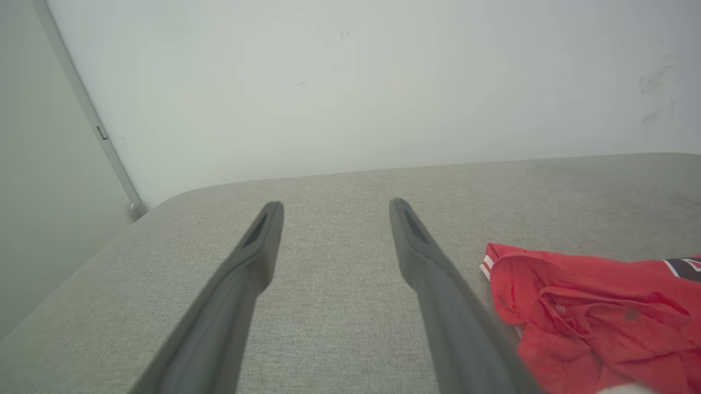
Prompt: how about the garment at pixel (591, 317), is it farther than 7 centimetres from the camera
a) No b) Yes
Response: b

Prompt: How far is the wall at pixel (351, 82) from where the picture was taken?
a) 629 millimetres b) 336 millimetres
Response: a

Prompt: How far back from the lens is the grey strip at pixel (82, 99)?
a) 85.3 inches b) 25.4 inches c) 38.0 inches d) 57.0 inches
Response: b

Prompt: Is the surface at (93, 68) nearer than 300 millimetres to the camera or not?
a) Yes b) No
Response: b

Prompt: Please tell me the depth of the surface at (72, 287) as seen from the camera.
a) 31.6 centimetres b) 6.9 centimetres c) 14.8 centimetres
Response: a

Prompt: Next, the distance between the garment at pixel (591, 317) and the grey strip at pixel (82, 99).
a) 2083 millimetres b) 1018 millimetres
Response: b

